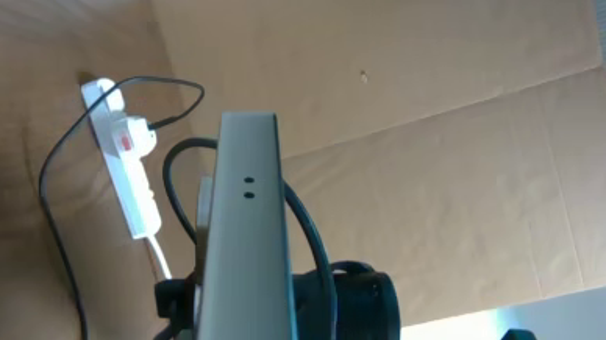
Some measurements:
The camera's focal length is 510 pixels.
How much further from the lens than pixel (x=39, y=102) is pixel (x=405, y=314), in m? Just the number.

0.528

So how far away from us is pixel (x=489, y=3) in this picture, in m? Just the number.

0.964

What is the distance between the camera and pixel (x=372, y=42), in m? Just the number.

0.987

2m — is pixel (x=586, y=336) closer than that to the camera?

Nope

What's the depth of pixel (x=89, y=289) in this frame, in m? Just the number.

0.503

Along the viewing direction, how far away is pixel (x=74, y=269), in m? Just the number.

0.485

